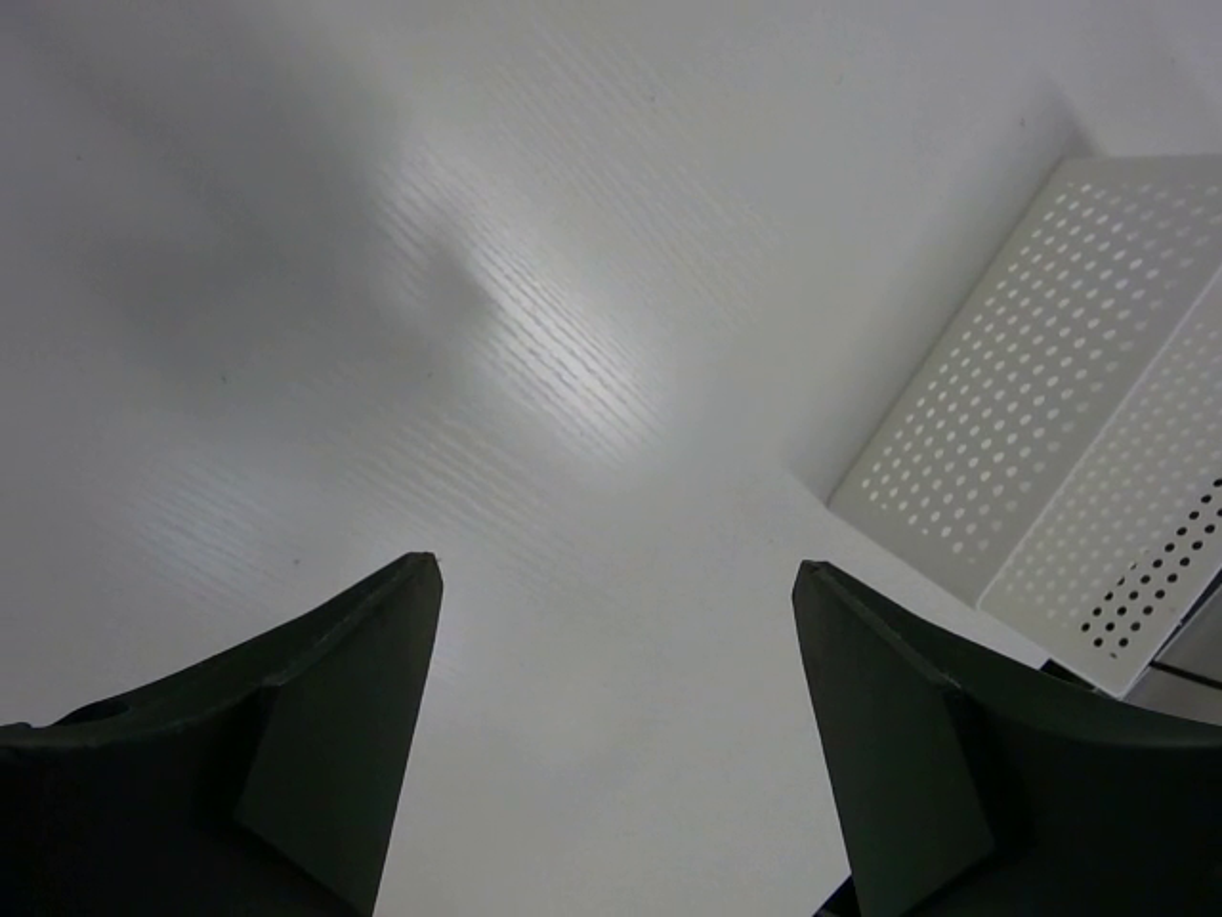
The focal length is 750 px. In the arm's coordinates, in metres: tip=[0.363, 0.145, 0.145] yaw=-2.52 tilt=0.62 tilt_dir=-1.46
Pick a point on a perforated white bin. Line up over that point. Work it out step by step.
Perforated white bin: at (1041, 469)
Spot straight below the gripper: (477, 398)
Error right in the image: about 0.200 m
Error up in the image: about -0.024 m
Image right, in the arm's axes = (cos(yaw), sin(yaw)) = (cos(-2.52), sin(-2.52)) = (-0.813, -0.582)
Image up, in the arm's axes = (-sin(yaw), cos(yaw)) = (0.582, -0.813)
Move = error right * image right + error up * image up = 0.200 * (-0.813, -0.582) + (-0.024) * (0.582, -0.813) = (-0.177, -0.097) m
Target = tip + move = (0.363, 0.145) + (-0.177, -0.097) = (0.186, 0.048) m
Length of the move = sqrt((-0.177)^2 + (-0.097)^2) = 0.202 m
Already lined up (within 0.02 m)? 0.202 >= 0.02, so no
